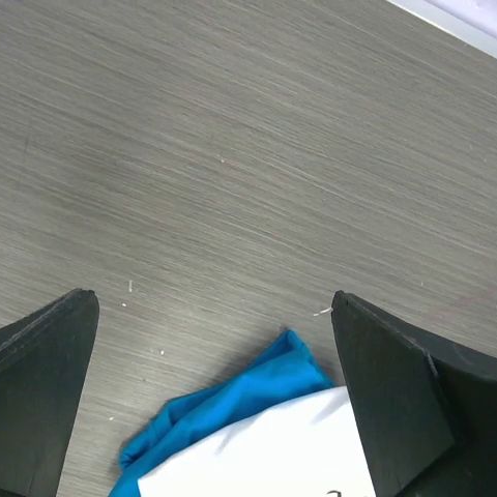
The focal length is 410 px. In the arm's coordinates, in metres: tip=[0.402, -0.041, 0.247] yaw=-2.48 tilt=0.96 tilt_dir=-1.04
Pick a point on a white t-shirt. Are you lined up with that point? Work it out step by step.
White t-shirt: at (299, 449)
Where the gripper would land if lowered straight down: (170, 288)
Offset right in the picture: about 0.099 m
Offset up in the picture: about -0.129 m
Picture right, in the arm's axes = (cos(yaw), sin(yaw)) = (cos(-2.48), sin(-2.48)) = (-0.789, -0.614)
Picture up, in the arm's axes = (-sin(yaw), cos(yaw)) = (0.614, -0.789)
Move = offset right * picture right + offset up * picture up = 0.099 * (-0.789, -0.614) + (-0.129) * (0.614, -0.789) = (-0.157, 0.041) m
Goal = tip + move = (0.402, -0.041) + (-0.157, 0.041) = (0.245, 0.000) m
Distance to move = sqrt((-0.157)^2 + 0.041^2) = 0.162 m
Lined up (within 0.02 m)? 0.162 >= 0.02, so no
